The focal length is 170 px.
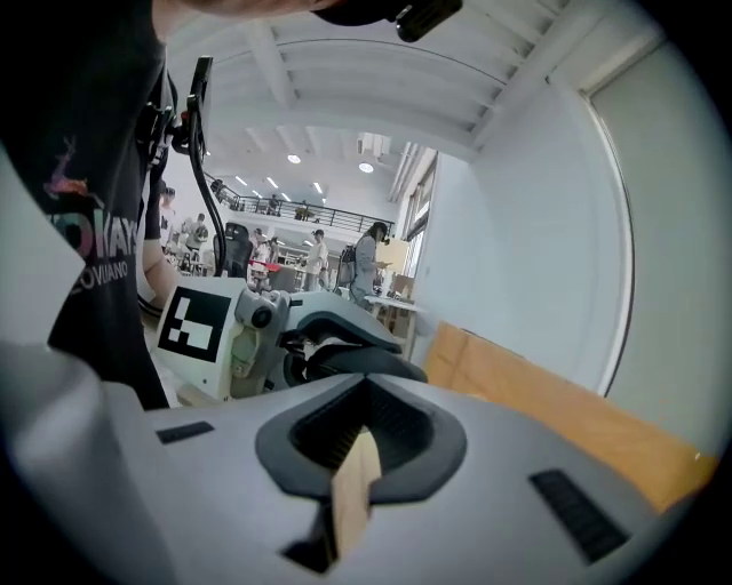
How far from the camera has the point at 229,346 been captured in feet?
0.364

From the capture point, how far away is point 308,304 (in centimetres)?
15.9

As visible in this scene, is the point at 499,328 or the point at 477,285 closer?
the point at 499,328

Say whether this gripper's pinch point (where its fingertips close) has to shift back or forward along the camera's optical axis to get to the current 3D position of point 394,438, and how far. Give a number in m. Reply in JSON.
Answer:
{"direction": "back", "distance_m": 0.030}

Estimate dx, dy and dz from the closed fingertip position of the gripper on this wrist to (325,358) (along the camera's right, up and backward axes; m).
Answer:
(-0.028, -0.009, -0.037)

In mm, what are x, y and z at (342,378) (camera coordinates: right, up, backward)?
(-14, -56, -98)

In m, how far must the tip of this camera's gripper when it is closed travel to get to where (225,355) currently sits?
0.101

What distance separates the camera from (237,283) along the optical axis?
0.125 m

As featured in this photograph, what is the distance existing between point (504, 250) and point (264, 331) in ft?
4.385

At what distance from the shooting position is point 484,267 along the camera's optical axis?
44.60 inches

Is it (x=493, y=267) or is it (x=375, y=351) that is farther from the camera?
(x=493, y=267)

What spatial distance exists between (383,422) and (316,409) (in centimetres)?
4.4

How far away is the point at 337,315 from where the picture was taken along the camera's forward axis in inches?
6.10

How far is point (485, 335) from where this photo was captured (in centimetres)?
92.7

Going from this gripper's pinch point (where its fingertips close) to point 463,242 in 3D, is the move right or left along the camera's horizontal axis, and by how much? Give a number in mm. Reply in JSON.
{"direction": "right", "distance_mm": 952}

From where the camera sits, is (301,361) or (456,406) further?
(301,361)

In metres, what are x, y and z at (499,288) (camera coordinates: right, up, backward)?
(0.847, -0.005, -0.935)

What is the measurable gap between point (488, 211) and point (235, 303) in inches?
67.39

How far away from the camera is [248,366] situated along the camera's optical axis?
0.119 meters

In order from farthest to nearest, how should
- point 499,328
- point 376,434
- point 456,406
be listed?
point 499,328
point 376,434
point 456,406

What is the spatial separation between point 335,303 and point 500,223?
144.2 centimetres

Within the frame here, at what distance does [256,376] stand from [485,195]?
1.912m

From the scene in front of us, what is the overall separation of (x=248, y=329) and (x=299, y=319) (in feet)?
0.146

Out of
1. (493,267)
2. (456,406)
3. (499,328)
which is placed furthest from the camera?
(493,267)

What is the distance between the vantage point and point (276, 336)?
0.455 ft

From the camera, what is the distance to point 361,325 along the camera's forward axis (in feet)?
0.508

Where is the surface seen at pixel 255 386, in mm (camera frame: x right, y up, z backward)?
(-95, -86, -123)
